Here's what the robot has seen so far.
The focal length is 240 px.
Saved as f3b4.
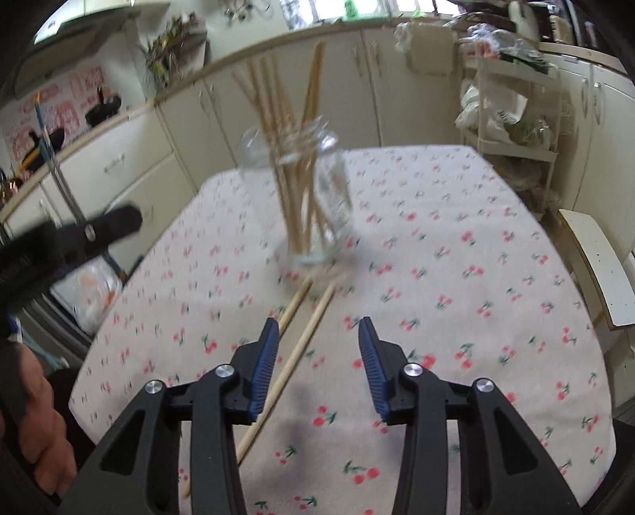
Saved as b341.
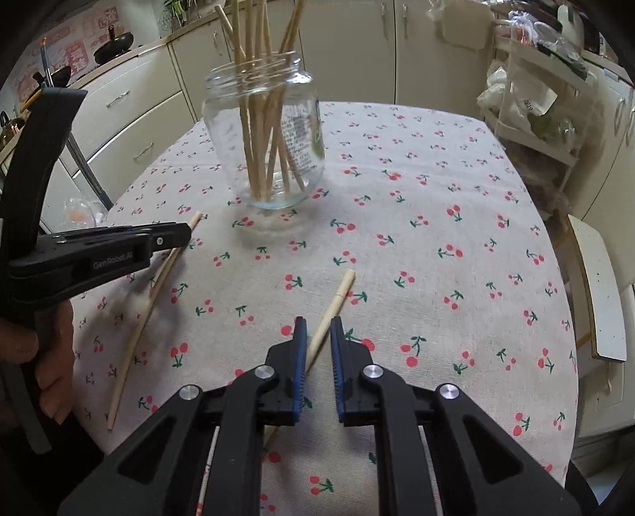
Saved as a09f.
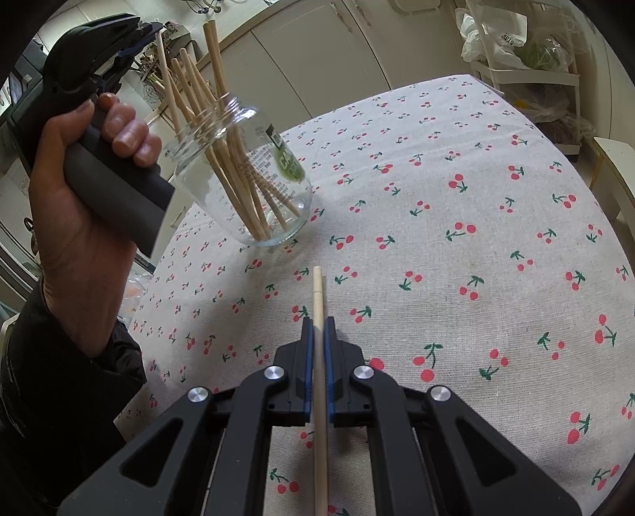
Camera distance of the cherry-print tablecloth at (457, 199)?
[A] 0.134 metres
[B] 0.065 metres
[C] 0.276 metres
A
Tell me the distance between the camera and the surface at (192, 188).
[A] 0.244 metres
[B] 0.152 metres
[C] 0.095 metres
B
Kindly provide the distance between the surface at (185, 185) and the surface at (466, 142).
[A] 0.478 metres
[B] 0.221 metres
B
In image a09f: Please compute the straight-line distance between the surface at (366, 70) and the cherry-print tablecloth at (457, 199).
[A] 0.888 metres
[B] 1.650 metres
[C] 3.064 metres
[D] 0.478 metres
A
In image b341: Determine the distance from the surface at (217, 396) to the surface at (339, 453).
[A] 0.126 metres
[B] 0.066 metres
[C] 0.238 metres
B
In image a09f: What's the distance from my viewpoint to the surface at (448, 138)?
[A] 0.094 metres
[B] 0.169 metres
B
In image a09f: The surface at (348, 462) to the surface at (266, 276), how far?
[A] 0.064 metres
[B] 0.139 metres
B
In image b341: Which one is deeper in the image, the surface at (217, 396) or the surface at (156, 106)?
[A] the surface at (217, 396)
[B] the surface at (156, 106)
B
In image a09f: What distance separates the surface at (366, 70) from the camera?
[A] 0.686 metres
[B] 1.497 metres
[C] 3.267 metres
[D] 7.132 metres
A
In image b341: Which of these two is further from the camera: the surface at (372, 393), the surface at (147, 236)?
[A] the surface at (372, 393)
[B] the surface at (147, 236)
B
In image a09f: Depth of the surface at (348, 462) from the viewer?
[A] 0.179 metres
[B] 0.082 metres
B
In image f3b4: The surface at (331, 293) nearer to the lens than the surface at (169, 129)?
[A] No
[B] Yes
B
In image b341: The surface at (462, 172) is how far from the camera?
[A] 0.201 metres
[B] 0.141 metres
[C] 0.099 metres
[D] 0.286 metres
A
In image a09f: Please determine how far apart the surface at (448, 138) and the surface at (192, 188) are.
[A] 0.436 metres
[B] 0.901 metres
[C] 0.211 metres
C
